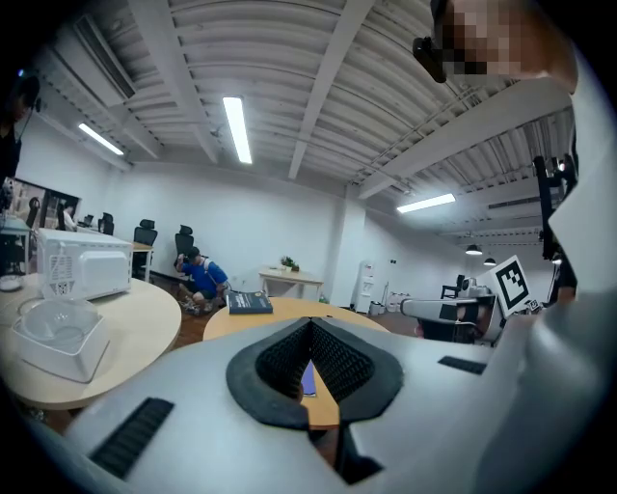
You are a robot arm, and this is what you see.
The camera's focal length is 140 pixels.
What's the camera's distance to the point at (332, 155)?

I'd say 241 cm.

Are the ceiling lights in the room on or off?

On

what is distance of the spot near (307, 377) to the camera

36 cm.

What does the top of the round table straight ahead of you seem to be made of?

Wood, or a wood-look laminate

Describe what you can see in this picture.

A fisheye view over a gripper's dark jaws shows a white-walled room with round tables, a white appliance, office chairs, a crouching person in blue, and someone close by on the right whose face is pixelated.

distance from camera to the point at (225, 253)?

Its depth is about 272 cm.

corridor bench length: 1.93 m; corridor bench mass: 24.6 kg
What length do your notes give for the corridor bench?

The corridor bench is listed as 1.93 m long.

